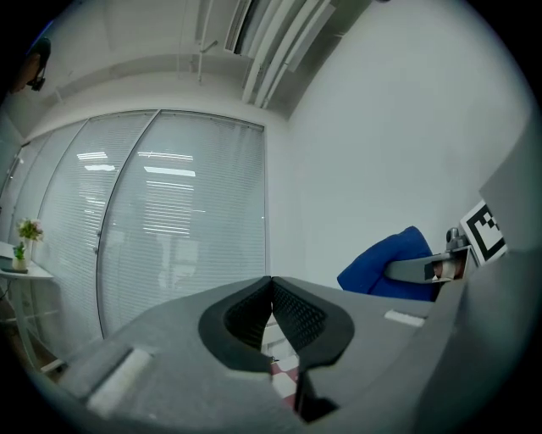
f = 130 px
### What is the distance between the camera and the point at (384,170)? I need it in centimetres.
39.8cm

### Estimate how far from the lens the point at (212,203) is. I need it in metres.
0.759m

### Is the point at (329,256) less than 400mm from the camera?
no

